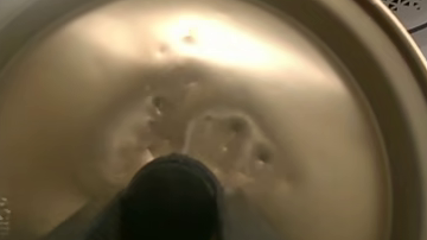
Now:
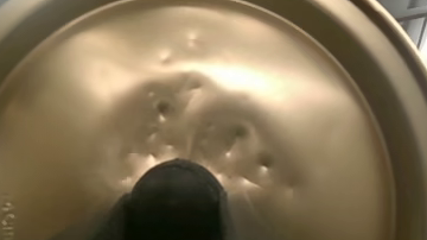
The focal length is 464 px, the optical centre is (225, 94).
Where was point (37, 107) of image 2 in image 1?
out of view
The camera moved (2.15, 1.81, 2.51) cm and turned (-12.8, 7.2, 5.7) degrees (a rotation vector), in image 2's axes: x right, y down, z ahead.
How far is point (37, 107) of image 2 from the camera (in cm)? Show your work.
Match in image 1: out of view, so can't triangulate
Depth ≈ 14.4 cm
